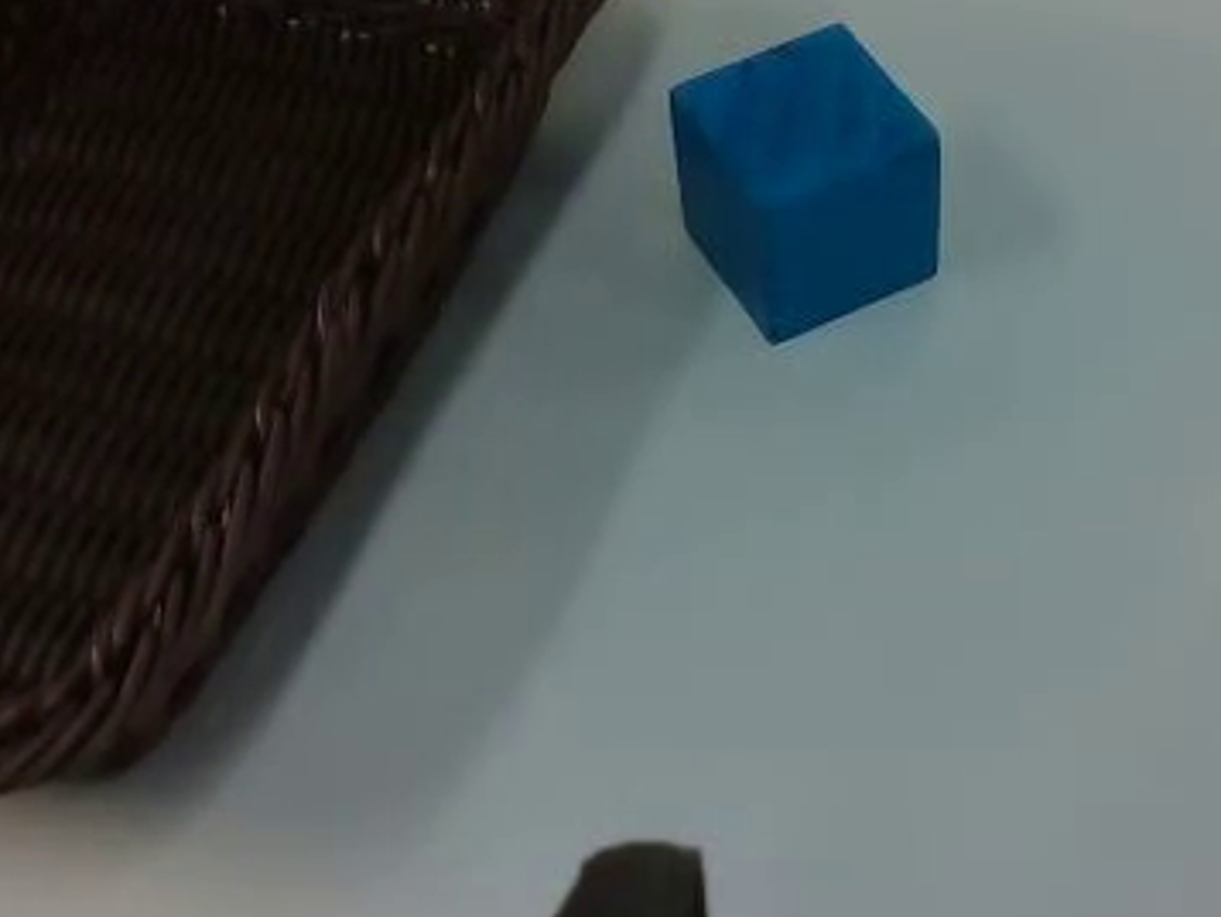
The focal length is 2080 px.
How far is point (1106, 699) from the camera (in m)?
0.441
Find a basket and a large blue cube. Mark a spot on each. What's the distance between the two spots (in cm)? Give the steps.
Basket: pixel (80, 227), depth ~ 52.6 cm
Large blue cube: pixel (805, 179), depth ~ 47.7 cm
Difference in the image plane ~ 18.2 cm
Depth difference = 52.6 - 47.7 = 4.9 cm
Straight-line distance = sqrt(difference in the image plane**2 + depth difference**2) = sqrt(18.2**2 + 4.9**2) = 18.8 cm
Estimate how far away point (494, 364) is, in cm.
50.9
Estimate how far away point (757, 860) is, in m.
0.419
